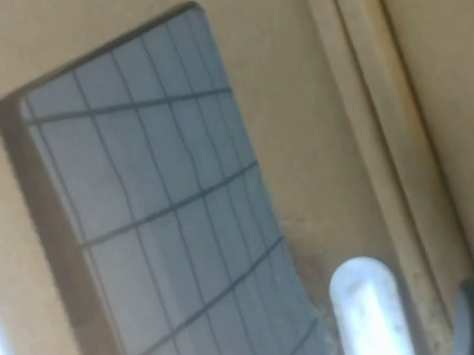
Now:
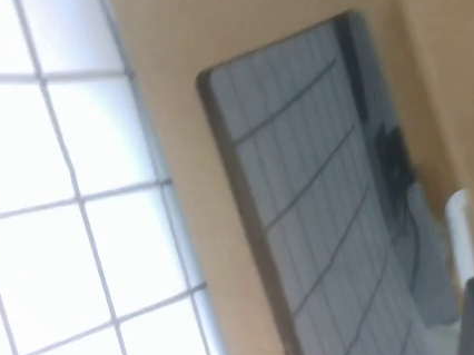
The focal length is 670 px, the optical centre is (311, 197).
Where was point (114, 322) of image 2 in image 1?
out of view
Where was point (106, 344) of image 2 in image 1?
out of view
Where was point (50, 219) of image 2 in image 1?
out of view
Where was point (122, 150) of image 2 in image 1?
out of view
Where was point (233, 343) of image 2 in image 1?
out of view
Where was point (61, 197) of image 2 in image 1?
out of view
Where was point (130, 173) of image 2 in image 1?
out of view
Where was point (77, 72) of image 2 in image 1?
out of view
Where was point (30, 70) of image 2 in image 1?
out of view
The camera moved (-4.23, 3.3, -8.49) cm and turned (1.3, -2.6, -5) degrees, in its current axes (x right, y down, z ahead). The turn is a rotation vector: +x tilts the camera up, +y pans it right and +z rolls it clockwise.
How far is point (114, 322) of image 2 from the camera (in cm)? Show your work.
Match in image 1: out of view, so can't triangulate
Estimated depth ≈ 25.5 cm
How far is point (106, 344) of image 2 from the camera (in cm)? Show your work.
Match in image 1: out of view, so can't triangulate
Estimated depth ≈ 25.0 cm
